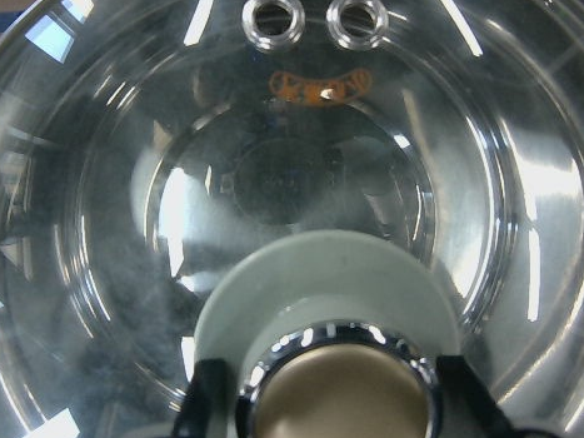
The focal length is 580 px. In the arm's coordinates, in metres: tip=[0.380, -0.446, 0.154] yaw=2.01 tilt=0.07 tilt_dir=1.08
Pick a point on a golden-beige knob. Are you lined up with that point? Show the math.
Golden-beige knob: pixel (337, 411)
Going straight down, the gripper lands at: (330, 386)
Offset right in the picture ≈ -0.003 m
Offset up in the picture ≈ 0.016 m (measured in the arm's xy plane; from this camera angle, the point appears below the landing spot)
Picture right, in the arm's axes = (cos(yaw), sin(yaw)) = (cos(2.01), sin(2.01)) = (-0.425, 0.905)
Picture up, in the arm's axes = (-sin(yaw), cos(yaw)) = (-0.905, -0.425)
Move = offset right · picture right + offset up · picture up = -0.003 · (-0.425, 0.905) + 0.016 · (-0.905, -0.425) = (-0.013, -0.010) m
New position = tip + move = (0.380, -0.446) + (-0.013, -0.010) = (0.367, -0.456) m
Length of the move = √((-0.013)² + (-0.010)²) = 0.016 m
Lined up (within 0.02 m)? 0.016 < 0.02, so yes
